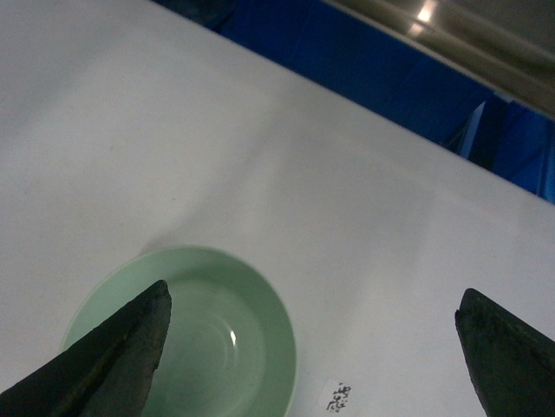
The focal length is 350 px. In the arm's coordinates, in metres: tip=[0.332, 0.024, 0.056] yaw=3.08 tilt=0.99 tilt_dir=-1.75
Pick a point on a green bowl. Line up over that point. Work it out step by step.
Green bowl: at (218, 340)
Going straight down, the gripper lands at: (260, 341)
Error right in the image ≈ -0.027 m
Error up in the image ≈ 0.000 m
Image right, in the arm's axes = (cos(yaw), sin(yaw)) = (cos(3.08), sin(3.08)) = (-0.998, 0.062)
Image up, in the arm's axes = (-sin(yaw), cos(yaw)) = (-0.062, -0.998)
Move = error right × image right + error up × image up = -0.027 × (-0.998, 0.062) + 0.000 × (-0.062, -0.998) = (0.027, -0.002) m
Target = tip + move = (0.332, 0.024) + (0.027, -0.002) = (0.359, 0.022) m
Distance to move = √(0.027² + (-0.002)²) = 0.027 m
Lined up already (within 0.02 m)? 0.027 ≥ 0.02, so no
